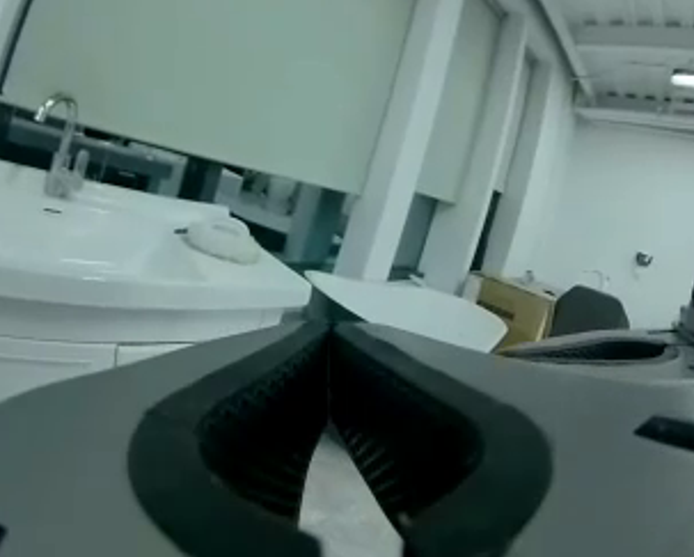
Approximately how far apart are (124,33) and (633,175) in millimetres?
4787

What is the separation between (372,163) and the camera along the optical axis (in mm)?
1670

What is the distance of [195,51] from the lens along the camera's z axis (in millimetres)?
903

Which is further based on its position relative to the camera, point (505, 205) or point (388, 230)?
point (505, 205)

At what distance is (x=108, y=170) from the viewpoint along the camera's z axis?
1369 mm

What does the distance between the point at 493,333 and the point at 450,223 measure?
106.7 centimetres

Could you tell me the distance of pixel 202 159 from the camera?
112.6 cm

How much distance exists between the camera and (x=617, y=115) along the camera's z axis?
3113 mm

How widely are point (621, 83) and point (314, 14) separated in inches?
152.57

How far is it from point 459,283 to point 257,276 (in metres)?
2.001

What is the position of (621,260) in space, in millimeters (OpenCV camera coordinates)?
(3125, 2, 3515)

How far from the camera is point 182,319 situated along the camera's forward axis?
0.628 metres

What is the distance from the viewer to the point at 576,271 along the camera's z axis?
3.822m

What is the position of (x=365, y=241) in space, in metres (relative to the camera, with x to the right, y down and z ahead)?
(0.091, -0.177, 1.728)

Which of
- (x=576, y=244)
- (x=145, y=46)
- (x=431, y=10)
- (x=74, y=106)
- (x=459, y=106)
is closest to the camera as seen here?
(x=74, y=106)

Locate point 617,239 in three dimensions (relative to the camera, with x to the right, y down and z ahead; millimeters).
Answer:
(3100, -237, 3515)

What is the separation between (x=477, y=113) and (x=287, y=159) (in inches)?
63.81

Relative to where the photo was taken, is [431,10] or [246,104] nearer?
[246,104]

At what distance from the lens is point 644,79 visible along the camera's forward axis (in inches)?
103.99

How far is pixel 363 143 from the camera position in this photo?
158.9cm

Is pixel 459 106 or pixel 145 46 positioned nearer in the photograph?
pixel 145 46

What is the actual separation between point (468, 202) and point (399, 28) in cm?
134.5

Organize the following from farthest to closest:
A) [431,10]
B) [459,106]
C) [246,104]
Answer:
[459,106] > [431,10] > [246,104]
